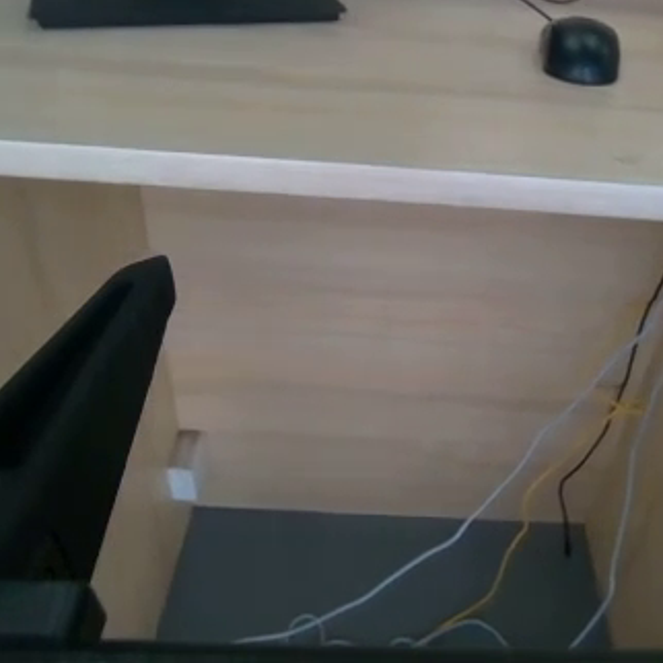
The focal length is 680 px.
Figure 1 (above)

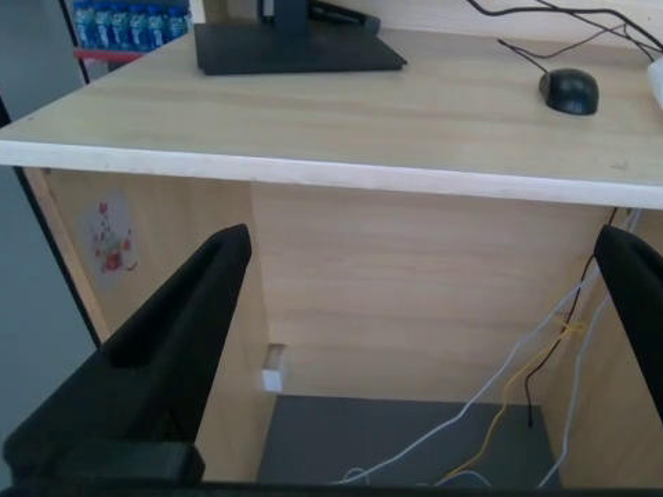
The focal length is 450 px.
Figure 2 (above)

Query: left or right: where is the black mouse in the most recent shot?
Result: Right
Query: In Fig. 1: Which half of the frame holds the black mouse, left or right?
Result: Right
